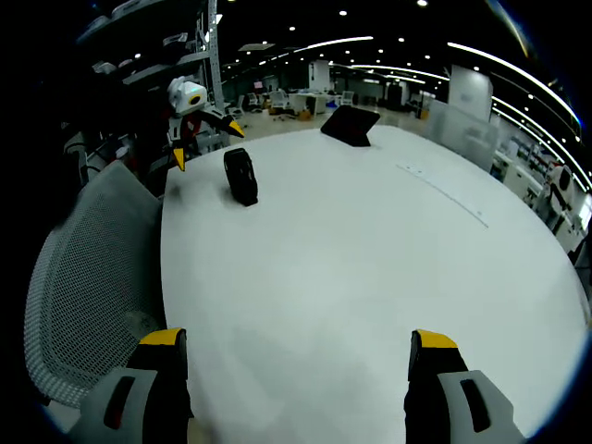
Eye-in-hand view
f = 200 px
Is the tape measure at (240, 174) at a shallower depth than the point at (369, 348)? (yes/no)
no
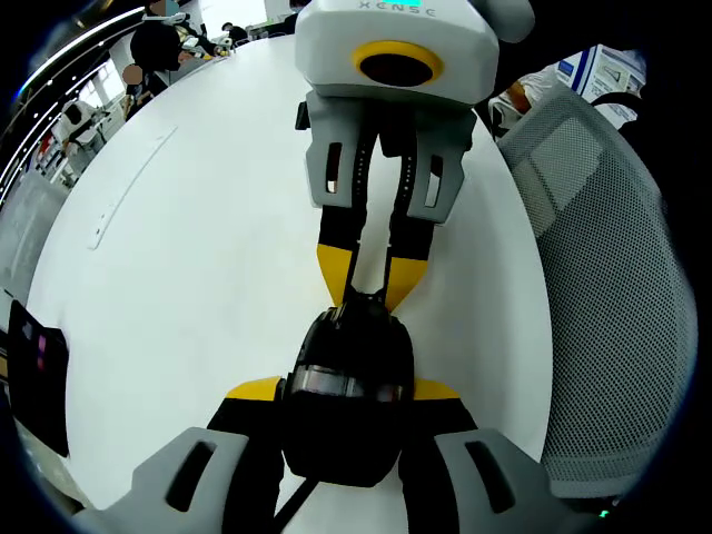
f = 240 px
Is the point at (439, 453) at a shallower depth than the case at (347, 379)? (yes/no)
yes
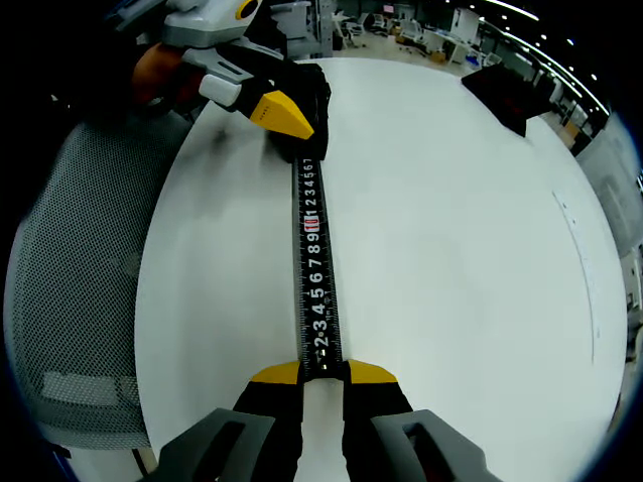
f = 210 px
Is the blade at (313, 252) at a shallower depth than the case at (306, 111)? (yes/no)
yes
